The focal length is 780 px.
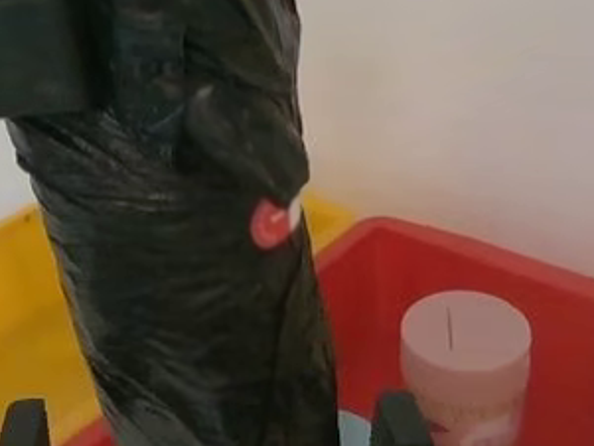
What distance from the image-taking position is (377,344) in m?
0.448

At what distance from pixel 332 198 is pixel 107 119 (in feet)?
1.435

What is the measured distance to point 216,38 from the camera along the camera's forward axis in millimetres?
117

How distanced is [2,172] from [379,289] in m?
0.388

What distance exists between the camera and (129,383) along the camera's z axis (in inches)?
5.93

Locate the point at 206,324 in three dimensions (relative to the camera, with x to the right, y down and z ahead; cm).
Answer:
(-1.7, 1.9, 14.2)

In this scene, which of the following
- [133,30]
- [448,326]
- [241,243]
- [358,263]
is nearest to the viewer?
[133,30]

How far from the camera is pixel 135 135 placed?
11.9cm

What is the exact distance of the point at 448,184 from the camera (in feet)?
1.587

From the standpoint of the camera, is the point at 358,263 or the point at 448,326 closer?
the point at 448,326

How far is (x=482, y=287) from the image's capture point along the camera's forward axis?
15.97 inches

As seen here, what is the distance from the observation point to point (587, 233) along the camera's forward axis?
0.437 m

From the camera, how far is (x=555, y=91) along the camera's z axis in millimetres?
415

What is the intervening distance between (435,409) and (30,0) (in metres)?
0.265

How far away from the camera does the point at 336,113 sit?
0.519 m

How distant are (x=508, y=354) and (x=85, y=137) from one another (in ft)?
0.787

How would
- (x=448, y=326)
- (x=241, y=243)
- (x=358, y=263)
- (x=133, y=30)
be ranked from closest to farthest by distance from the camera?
(x=133, y=30) < (x=241, y=243) < (x=448, y=326) < (x=358, y=263)

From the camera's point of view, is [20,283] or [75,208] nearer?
[75,208]

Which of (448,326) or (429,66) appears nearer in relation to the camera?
(448,326)

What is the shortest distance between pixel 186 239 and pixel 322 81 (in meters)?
0.400

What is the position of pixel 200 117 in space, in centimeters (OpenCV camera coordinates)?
(-1.5, -1.6, 12.0)

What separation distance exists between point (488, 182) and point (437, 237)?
0.064m

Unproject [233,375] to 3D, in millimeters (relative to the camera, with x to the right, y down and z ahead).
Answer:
(-12, 30, 149)
